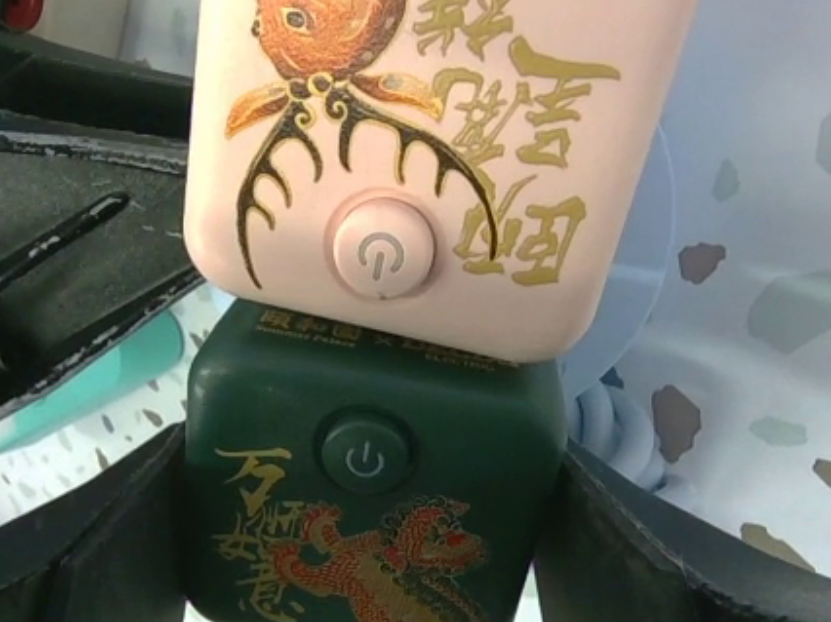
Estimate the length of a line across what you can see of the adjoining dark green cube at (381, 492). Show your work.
Actual size: about 5.5 cm
Endpoints: (184, 455), (540, 523)
Size in the image = sqrt((540 - 184)^2 + (523 - 455)^2) = 362 px
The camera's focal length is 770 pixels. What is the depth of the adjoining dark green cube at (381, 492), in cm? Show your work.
Distance = focal length * actual size / size in the image = 770 * 5.5 / 362 = 11.7 cm
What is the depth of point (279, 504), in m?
0.117
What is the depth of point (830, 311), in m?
0.158
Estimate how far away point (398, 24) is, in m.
0.087
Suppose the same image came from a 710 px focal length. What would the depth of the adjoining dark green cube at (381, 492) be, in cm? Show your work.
Distance = focal length * actual size / size in the image = 710 * 5.5 / 362 = 10.8 cm
